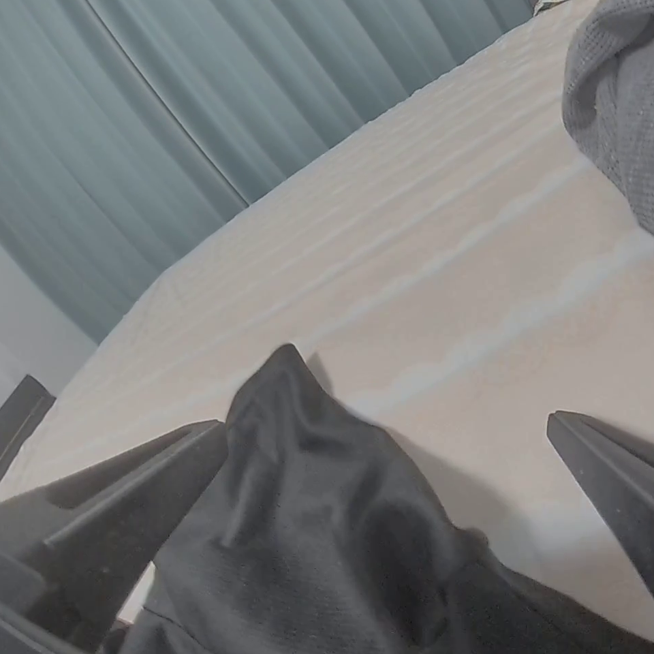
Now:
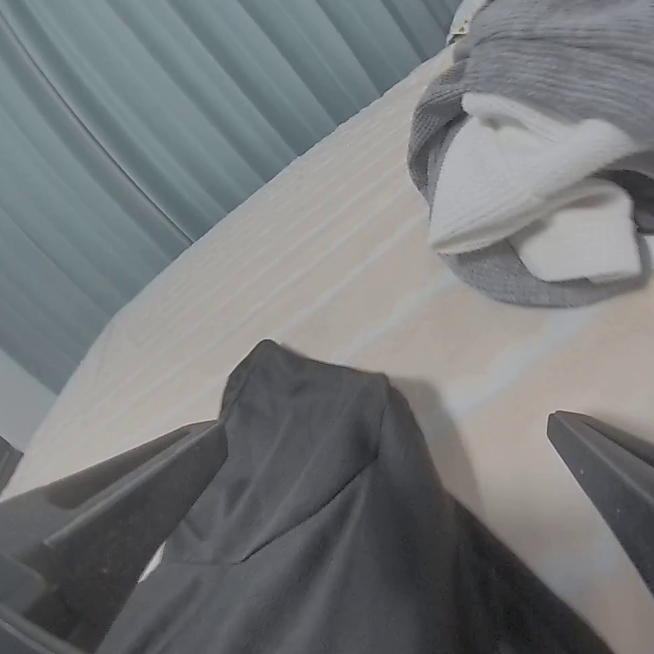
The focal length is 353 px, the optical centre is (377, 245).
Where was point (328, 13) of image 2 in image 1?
out of view
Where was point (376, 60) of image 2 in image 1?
[455, 29]
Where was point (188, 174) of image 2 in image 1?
[249, 136]
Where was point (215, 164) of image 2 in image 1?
[278, 127]
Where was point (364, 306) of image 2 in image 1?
[511, 276]
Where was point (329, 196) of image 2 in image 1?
[419, 153]
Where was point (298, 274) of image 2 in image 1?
[391, 234]
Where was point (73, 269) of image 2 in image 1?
[126, 225]
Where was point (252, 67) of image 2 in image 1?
[323, 28]
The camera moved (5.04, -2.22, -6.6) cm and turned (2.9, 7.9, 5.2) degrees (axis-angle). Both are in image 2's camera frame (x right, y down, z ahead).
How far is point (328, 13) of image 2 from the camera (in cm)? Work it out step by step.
Same point in image 1: out of view, so can't triangulate
Depth by eye ≈ 112.5 cm
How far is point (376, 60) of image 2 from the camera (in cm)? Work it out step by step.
Same point in image 1: (455, 29)
Lens distortion: too large to triangulate
Depth by eye ≈ 122.3 cm
